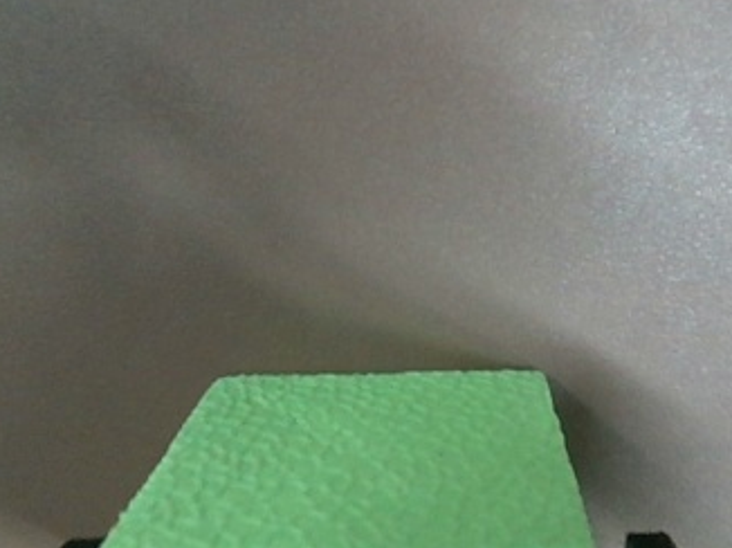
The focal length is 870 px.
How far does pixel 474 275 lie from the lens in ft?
0.510

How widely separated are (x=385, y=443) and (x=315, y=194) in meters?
0.047

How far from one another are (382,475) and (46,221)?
3.15 inches

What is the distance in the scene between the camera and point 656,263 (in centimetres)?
15.2

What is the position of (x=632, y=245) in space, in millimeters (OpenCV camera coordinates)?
(47, -5, 152)

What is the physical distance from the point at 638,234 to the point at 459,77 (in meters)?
0.042

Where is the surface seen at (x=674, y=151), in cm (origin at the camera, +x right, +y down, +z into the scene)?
(5.4, -2.1, 14.7)

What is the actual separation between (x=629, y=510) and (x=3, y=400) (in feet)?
0.394

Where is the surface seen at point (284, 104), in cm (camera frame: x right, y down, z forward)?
(-1.4, -3.0, 15.1)

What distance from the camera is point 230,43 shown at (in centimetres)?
15.0

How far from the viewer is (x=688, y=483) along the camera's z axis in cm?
16.2

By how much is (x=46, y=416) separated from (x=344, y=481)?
7.5 cm

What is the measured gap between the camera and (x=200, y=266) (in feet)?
0.524

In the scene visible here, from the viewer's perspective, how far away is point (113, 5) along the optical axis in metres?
0.150

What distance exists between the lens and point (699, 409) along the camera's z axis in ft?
0.518

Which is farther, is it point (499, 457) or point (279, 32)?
point (279, 32)

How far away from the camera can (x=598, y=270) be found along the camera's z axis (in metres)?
0.153

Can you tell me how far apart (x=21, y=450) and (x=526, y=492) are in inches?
4.07

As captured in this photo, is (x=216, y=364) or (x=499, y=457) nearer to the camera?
(x=499, y=457)

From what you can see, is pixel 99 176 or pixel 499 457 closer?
pixel 499 457

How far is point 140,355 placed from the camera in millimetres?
165
